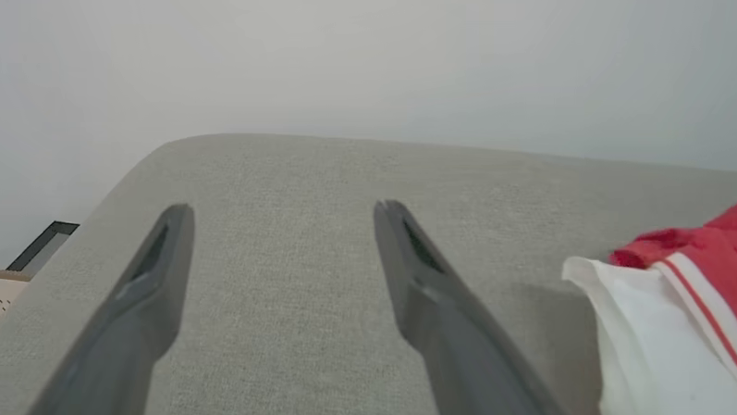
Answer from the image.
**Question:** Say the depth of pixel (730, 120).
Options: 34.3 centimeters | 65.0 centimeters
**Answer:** 65.0 centimeters

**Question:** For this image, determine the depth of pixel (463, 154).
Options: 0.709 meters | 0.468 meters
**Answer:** 0.468 meters

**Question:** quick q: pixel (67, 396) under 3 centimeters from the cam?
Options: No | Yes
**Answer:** No

